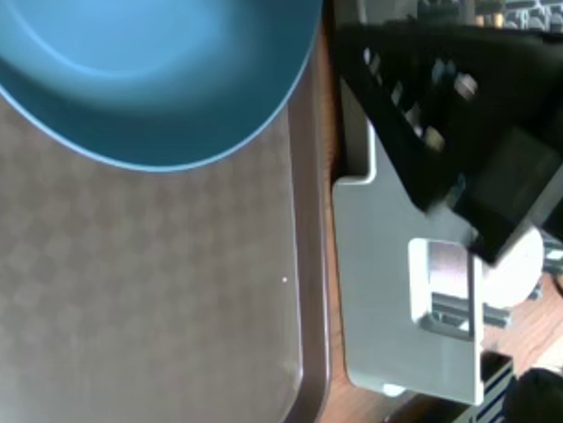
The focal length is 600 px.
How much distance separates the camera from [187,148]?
0.866 feet

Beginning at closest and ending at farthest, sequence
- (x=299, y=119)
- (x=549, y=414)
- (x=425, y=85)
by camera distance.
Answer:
1. (x=549, y=414)
2. (x=425, y=85)
3. (x=299, y=119)

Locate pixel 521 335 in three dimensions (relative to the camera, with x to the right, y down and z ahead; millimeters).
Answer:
(267, 138, 707)

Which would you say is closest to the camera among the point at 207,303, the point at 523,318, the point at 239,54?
the point at 239,54

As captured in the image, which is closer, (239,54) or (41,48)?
(41,48)

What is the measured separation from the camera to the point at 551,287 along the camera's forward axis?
2.487ft

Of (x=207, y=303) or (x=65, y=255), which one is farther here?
(x=207, y=303)

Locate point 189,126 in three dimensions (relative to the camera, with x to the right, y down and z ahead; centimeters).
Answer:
(-4.4, -4.0, 28.1)

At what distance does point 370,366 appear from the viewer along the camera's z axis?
0.448 meters

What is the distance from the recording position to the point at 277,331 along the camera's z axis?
15.62 inches

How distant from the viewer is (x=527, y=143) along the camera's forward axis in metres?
0.190

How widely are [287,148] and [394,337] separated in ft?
0.501

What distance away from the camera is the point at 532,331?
0.734 meters

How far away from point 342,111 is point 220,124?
0.485ft

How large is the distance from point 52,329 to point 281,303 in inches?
6.32

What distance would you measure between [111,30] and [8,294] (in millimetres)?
132

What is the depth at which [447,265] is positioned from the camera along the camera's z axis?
0.391m

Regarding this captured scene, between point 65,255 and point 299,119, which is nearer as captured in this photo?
point 65,255

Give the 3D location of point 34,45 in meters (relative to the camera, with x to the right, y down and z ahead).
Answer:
(-0.109, -0.073, 0.252)

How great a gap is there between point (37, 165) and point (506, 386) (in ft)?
1.784

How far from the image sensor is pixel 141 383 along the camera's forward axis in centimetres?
31.9

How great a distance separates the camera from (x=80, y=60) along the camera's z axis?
26.9cm

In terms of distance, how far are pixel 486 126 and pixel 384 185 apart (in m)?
0.194
